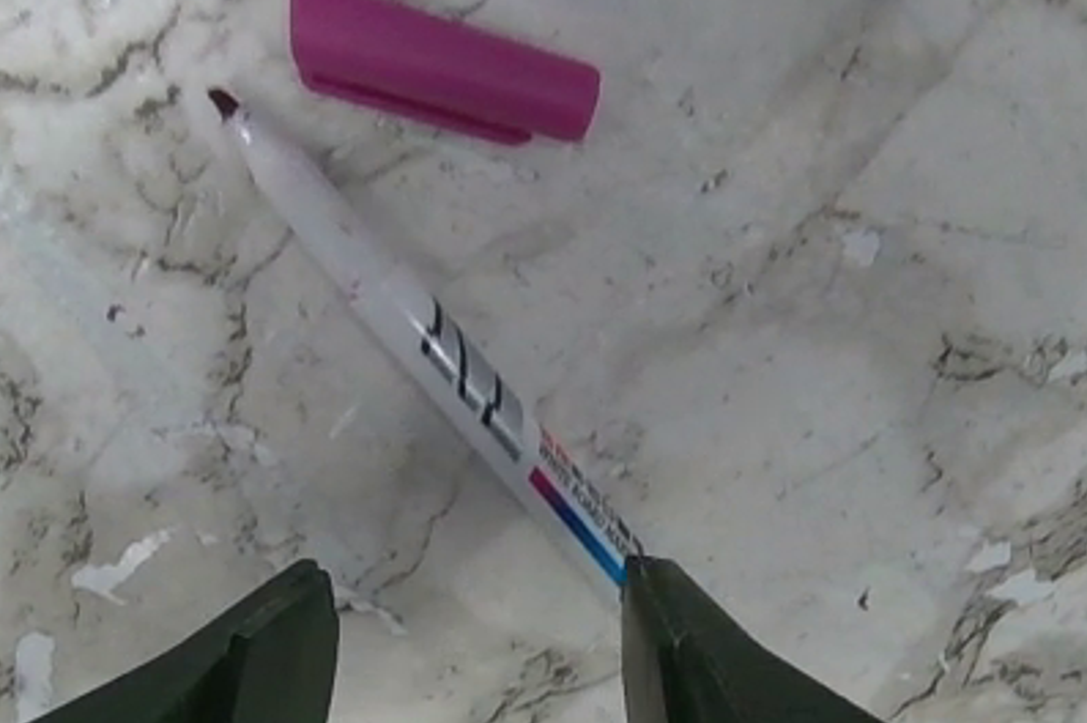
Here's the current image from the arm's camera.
1. How long does the stubby purple plastic cap at (x=368, y=50) measure from end to end?
Approximately 41 millimeters.
2. Tell me the distance from the camera to the stubby purple plastic cap at (x=368, y=50).
Approximately 137 millimeters.
3. Could you tell me whether the stubby purple plastic cap at (x=368, y=50) would fit into a gap 30 millimeters wide?
Yes.
